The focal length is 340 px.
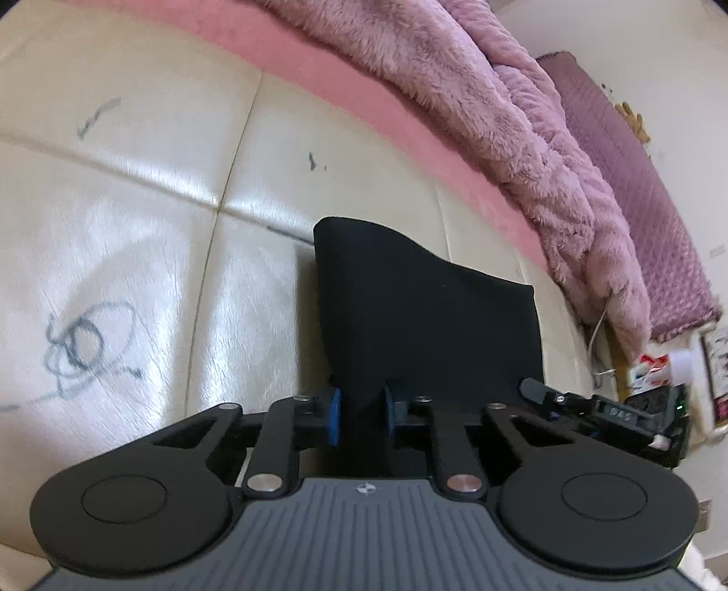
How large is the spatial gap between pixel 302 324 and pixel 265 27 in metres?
0.270

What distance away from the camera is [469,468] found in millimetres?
63

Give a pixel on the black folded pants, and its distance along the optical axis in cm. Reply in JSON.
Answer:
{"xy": [423, 309], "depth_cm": 19.1}

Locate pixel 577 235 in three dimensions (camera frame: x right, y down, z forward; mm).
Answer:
(401, -129, 544)

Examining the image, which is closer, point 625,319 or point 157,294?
point 157,294

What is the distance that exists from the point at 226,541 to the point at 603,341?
0.872 m

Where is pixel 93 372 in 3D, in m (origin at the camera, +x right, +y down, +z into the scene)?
(-0.105, 0.027, 0.098)

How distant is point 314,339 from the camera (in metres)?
0.177

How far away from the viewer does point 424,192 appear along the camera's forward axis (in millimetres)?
311

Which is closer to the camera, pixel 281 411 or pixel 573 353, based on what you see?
pixel 281 411

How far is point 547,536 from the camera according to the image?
4.1 cm

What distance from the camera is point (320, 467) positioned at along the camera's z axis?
141 mm

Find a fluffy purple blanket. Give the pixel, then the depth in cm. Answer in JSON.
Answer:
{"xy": [500, 113], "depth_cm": 37.4}

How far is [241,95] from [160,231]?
12.6cm

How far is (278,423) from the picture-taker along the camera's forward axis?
0.278ft

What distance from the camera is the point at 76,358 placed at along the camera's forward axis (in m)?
0.094

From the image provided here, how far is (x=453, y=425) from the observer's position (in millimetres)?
85

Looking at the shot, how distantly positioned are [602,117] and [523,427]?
2089 millimetres

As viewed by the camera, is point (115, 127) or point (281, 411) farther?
point (115, 127)
